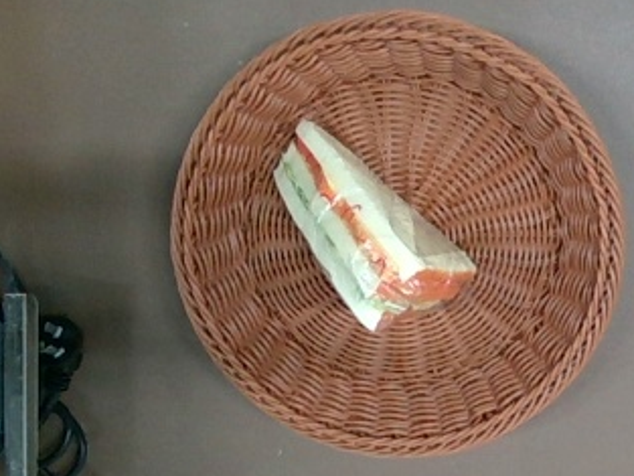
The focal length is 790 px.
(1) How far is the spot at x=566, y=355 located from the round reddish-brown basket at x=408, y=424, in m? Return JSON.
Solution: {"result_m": 0.125}
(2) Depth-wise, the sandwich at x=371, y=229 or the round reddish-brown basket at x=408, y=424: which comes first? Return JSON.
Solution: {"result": "sandwich"}
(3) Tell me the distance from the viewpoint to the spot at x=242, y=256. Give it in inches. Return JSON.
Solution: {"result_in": 22.4}
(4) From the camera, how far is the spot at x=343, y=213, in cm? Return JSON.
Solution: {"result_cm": 47.3}
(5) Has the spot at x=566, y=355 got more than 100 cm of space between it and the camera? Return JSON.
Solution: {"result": false}
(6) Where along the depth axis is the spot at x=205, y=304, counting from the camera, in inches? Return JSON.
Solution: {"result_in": 21.4}
